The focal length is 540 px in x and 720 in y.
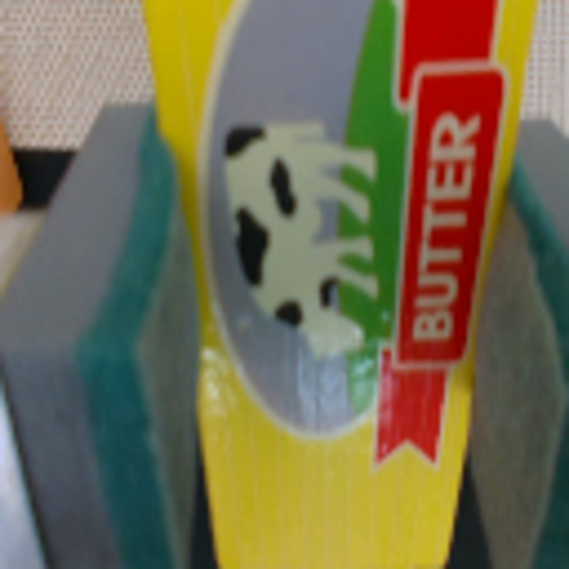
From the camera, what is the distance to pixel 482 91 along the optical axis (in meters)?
0.063

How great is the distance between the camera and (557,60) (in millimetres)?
191

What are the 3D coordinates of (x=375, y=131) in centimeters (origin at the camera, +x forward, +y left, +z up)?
(6.6, -1.1, 1.4)

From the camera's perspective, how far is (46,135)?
0.195 meters

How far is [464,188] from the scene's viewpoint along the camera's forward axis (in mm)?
68

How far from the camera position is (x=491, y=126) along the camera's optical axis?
0.065m

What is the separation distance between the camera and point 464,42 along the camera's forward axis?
61 millimetres

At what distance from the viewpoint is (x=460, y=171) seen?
67 millimetres

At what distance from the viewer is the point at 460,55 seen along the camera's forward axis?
0.203ft
